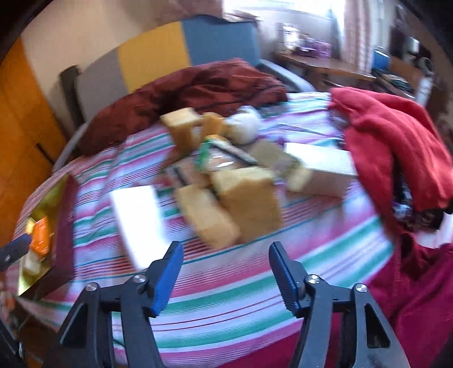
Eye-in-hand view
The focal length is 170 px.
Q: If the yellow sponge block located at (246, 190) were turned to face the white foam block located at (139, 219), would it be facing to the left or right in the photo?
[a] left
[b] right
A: a
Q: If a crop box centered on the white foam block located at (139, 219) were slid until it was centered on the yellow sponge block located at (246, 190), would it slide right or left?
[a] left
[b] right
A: b
